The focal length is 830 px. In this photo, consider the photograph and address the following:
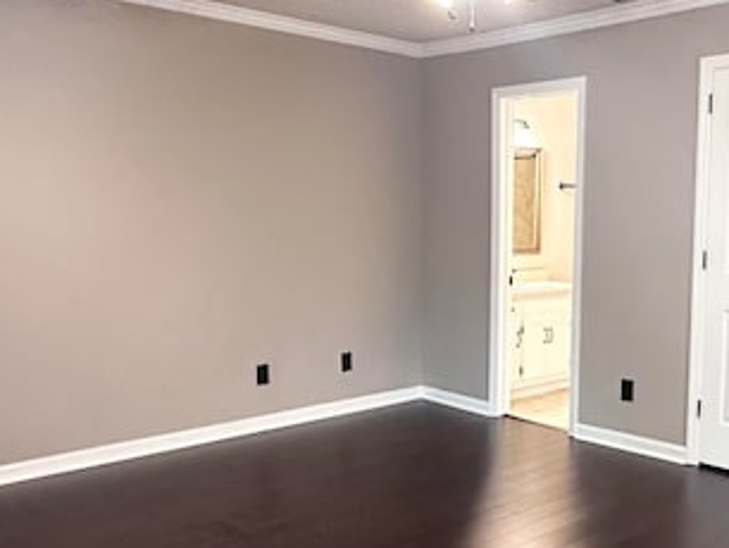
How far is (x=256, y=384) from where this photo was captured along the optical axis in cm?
515

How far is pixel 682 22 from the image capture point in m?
4.13

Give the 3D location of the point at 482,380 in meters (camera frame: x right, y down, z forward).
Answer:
(0.80, 0.71, 5.46)

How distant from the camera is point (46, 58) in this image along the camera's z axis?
14.3ft

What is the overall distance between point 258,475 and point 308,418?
106 cm

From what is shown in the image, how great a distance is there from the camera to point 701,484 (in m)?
3.87

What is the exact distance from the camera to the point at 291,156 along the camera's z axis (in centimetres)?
521

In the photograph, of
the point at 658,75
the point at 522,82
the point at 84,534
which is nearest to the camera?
the point at 84,534

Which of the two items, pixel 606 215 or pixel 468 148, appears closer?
pixel 606 215

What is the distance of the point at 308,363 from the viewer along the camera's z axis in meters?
5.35

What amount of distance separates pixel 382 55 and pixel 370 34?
0.68 ft

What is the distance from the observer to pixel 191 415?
491 cm

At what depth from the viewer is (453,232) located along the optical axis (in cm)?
565

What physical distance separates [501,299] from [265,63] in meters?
2.03

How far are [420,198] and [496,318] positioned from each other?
1.05 metres

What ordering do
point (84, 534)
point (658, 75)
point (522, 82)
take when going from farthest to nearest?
1. point (522, 82)
2. point (658, 75)
3. point (84, 534)

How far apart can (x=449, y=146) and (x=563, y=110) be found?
1553mm

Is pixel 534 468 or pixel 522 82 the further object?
pixel 522 82

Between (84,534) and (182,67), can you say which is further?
(182,67)

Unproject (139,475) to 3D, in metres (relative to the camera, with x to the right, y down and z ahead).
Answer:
(-1.11, 1.03, 4.40)

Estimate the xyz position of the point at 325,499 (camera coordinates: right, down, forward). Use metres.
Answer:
(-0.17, 1.06, 3.91)

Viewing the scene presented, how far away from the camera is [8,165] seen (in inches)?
169

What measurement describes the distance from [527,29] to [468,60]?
1.90 feet
